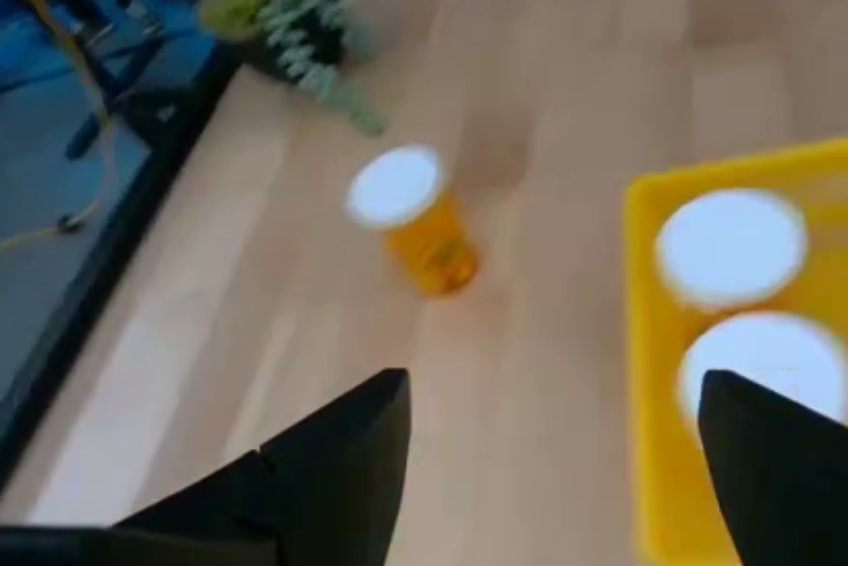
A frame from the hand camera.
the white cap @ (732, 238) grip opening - 5 cm
